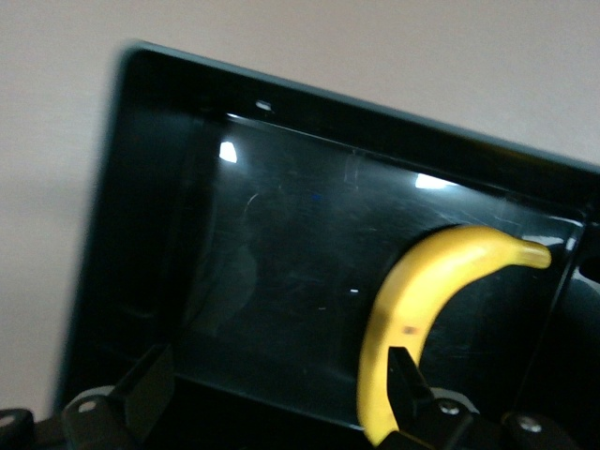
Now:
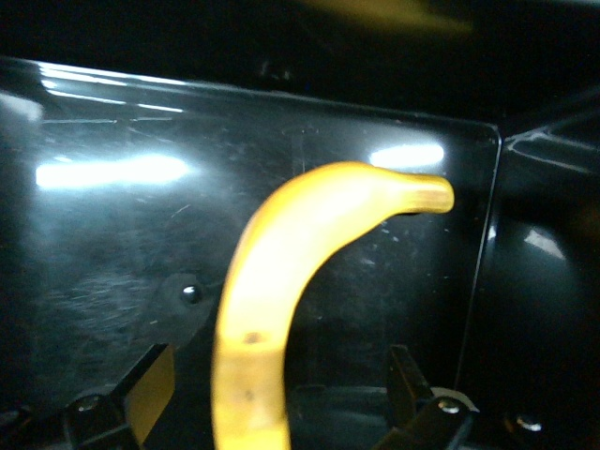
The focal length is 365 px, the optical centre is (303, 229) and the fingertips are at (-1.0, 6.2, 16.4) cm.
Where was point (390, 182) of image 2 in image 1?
[511, 245]
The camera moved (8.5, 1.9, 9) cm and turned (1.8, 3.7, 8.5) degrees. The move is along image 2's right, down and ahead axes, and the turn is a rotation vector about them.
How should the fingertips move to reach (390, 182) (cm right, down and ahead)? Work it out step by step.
Match in image 1: (511, 245)
Lens distortion: small
With the camera's turn undone = (511, 245) rotated by (-1.8, -3.7, -8.5) degrees = (482, 228)
Disparity in x = 482 - 390 = 92 px
Pixels from centre = 482 - 303 = 179 px
Depth = (focal length * move right - pixels from centre * move ahead) / disparity = (365 * 8.5 - 179 * 9) / 92 = (3102.5 - 1611) / 92 = 1491.5 / 92 = 16.2 cm
Right of the camera = (x - centre x) * depth / focal length = (390 - 303) * 16.2 / 365 = 3.9 cm
Down from the camera = (y - centre y) * depth / focal length = (182 - 229) * 16.2 / 365 = -2.1 cm
Offset = (right, down, depth) - fingertips = (3.9, -2.1, 16.2) - (-1.0, 6.2, 16.4) = (4.9, -8.3, -0.2) cm
Between the fingers? no
